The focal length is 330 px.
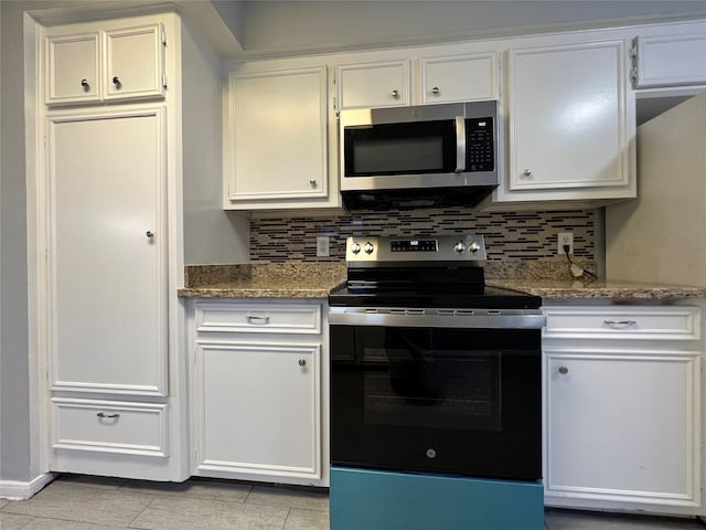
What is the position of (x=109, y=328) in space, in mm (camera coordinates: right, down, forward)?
(-1068, 278, 1467)

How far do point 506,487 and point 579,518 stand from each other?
510mm

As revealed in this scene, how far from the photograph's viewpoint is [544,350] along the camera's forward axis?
51.4 inches

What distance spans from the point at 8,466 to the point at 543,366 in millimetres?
2318

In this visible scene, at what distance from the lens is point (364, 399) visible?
124cm

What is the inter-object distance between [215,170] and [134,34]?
63 centimetres

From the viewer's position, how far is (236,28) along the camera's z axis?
1.69m

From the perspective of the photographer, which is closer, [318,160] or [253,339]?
[253,339]

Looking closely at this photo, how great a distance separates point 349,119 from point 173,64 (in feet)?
2.60

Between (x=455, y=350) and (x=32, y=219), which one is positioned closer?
(x=455, y=350)

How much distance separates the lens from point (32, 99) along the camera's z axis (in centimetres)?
149

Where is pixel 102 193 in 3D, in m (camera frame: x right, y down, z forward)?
(-1.11, -0.31, 1.48)

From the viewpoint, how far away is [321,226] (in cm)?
203

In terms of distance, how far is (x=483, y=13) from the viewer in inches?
65.5

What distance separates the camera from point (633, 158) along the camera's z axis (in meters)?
1.54

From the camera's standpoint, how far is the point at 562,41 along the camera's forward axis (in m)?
1.57

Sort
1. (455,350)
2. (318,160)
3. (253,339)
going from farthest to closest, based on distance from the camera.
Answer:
(318,160) > (253,339) > (455,350)

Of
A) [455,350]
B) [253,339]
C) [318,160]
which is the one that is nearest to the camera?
[455,350]

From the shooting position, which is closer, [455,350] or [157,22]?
[455,350]

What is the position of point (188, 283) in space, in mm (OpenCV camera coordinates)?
(-727, 80, 1474)

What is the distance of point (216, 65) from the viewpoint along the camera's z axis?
1.75 meters

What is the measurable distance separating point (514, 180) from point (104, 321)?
199cm

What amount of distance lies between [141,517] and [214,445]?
352mm
